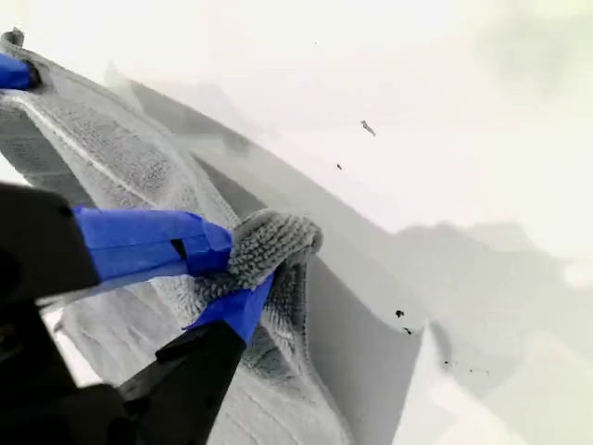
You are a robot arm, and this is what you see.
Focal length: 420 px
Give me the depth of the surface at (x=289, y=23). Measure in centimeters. Estimated at 17.9 centimeters.
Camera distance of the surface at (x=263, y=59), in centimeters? That's 18.8 centimeters.
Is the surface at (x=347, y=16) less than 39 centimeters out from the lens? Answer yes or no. Yes
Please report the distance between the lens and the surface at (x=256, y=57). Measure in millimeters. 190 millimeters.
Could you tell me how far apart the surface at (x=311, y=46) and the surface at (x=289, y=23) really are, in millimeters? Close to 15 millimeters.
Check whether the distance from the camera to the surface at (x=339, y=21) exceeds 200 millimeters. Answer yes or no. No
